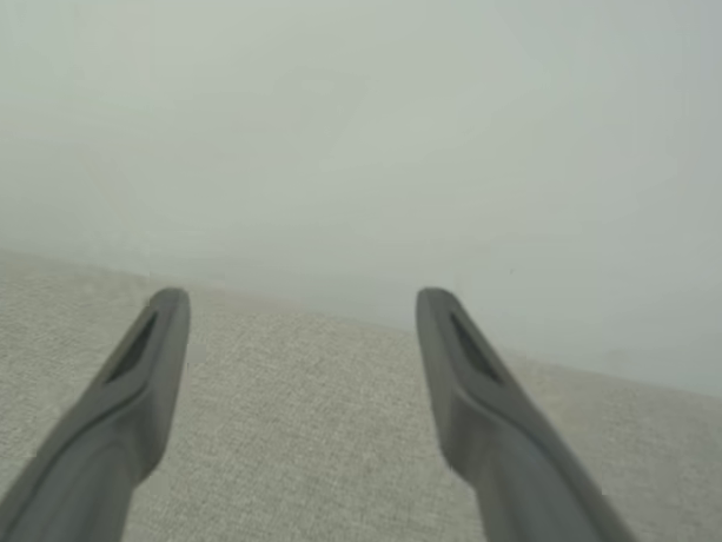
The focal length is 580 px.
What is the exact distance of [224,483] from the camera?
0.701ft

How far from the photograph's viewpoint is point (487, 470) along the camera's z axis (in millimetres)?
79

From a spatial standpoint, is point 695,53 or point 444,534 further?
point 695,53

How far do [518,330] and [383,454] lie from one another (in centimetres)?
31.4

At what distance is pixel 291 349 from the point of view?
31.6cm

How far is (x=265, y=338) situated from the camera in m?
0.325

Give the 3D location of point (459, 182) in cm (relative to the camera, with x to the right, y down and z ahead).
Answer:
(8.1, -7.4, 48.9)

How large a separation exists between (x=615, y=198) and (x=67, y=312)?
1.314ft

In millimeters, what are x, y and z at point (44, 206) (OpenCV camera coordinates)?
(-375, -76, 644)

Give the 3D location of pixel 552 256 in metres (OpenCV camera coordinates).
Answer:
(0.156, -0.012, 0.489)

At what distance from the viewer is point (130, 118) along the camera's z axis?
22.09 inches

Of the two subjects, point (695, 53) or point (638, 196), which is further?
point (638, 196)

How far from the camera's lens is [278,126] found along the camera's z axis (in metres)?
0.516

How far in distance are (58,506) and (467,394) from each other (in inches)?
2.17

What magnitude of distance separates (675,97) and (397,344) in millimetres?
269

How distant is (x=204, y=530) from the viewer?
0.194 metres

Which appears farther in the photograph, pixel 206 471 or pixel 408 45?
pixel 408 45

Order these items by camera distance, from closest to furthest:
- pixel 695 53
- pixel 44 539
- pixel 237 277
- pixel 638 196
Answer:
pixel 44 539
pixel 695 53
pixel 638 196
pixel 237 277

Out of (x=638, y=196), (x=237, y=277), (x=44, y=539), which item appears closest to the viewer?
(x=44, y=539)

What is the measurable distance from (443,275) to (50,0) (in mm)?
467

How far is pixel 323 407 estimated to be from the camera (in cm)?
26.4

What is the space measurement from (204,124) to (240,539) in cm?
43.1

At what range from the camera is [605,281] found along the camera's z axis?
485 mm
